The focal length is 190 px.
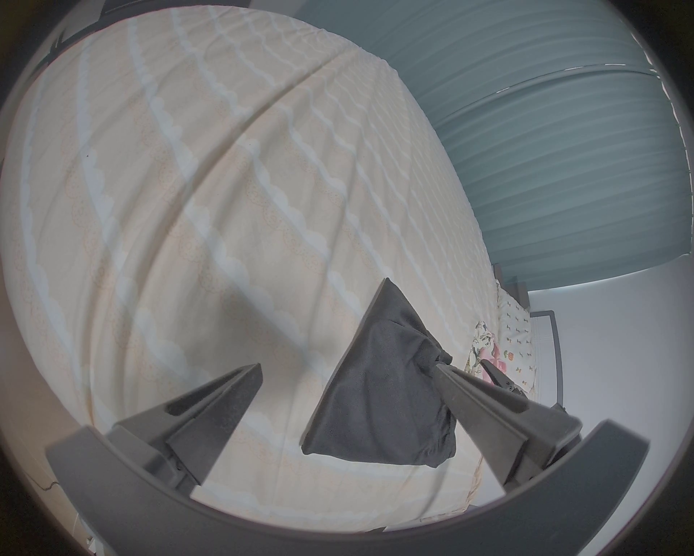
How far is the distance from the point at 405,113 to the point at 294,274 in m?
0.71

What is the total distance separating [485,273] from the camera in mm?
870

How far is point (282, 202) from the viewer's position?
16.6 cm

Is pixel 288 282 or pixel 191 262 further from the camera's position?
pixel 288 282

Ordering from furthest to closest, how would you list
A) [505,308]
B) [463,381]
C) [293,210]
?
[505,308] > [293,210] > [463,381]

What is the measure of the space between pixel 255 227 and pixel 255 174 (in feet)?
0.17

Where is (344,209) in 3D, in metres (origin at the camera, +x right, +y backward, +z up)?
(-0.001, -0.219, 0.084)

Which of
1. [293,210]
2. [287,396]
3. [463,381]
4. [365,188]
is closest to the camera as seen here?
[463,381]

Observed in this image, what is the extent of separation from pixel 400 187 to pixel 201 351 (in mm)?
384

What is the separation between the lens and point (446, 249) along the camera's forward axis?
0.46 metres

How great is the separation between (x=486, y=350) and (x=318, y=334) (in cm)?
58.1

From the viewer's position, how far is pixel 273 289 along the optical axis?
0.15 meters

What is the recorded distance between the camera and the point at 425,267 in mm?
348

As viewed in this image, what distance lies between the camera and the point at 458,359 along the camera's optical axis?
1.354 ft

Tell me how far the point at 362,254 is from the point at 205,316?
0.18 metres

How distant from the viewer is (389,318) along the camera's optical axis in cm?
21.8

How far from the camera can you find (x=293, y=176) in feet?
0.58

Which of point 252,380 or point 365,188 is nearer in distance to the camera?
point 252,380

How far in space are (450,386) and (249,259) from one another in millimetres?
157

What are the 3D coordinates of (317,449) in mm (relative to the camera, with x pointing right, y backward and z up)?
(-26, -134, -158)

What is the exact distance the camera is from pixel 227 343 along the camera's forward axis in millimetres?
117

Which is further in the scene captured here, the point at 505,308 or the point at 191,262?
the point at 505,308

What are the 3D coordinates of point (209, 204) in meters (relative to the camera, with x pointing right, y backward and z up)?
(-0.105, -0.119, 0.057)
